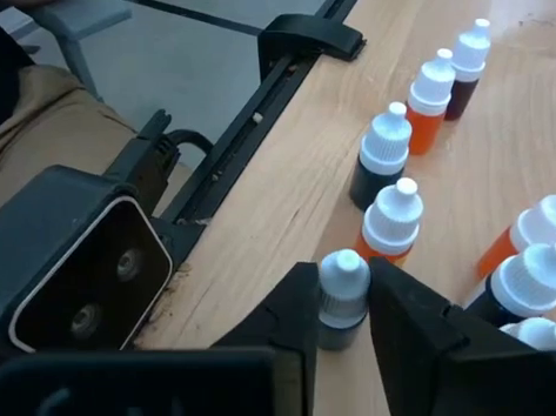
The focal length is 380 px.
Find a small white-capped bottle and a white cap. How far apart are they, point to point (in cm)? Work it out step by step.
Small white-capped bottle: at (555, 221), depth ≈ 11.3 cm
White cap: at (395, 209), depth ≈ 11.4 cm
Offset in the image plane ≈ 4.8 cm
Depth offset = 11.4 − 11.3 = 0.1 cm
Distance = √(offset in the image plane² + depth offset²) = √(4.8² + 0.1²) = 4.8 cm
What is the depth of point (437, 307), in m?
0.074
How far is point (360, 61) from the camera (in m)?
0.228
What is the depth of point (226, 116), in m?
1.353
